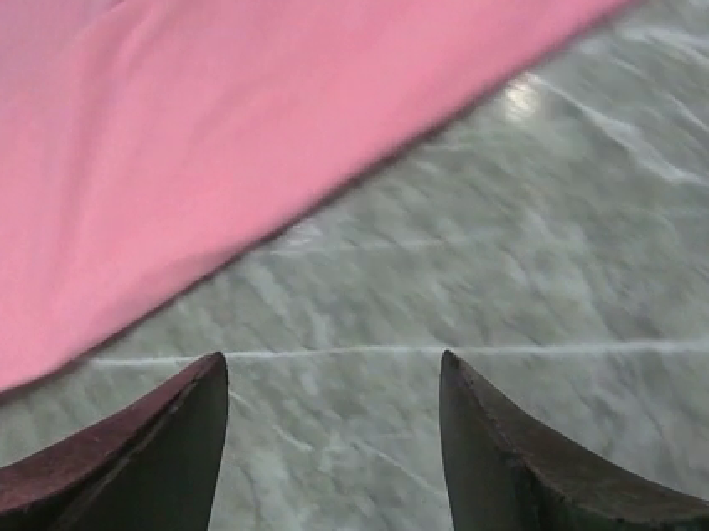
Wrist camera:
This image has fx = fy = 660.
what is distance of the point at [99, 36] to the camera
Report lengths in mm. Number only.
273

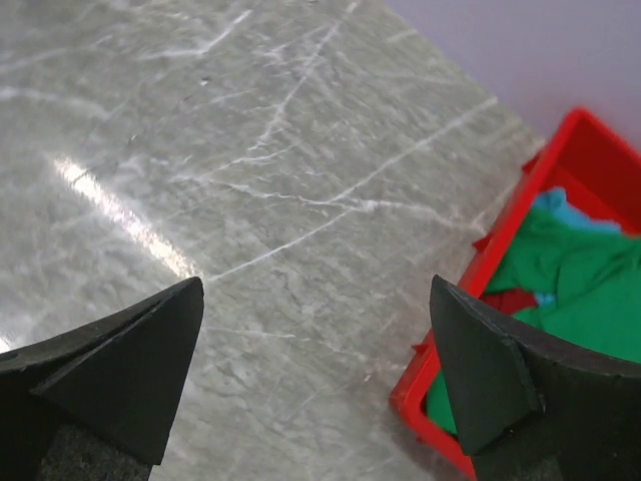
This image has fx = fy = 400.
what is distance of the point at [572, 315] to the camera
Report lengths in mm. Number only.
400

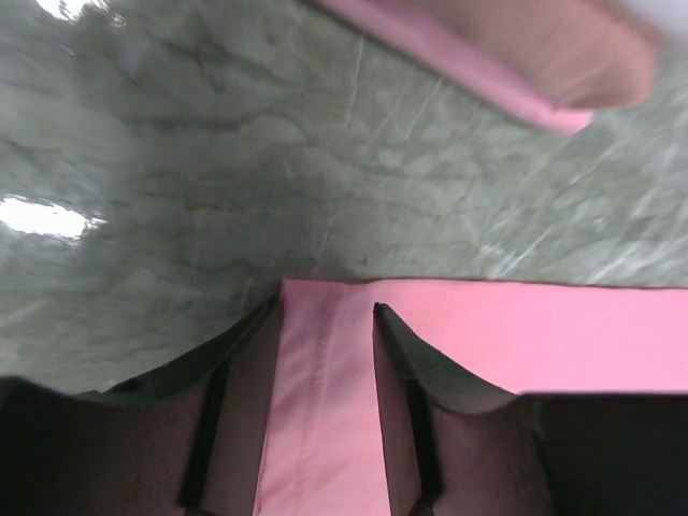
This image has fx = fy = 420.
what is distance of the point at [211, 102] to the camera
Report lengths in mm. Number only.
119

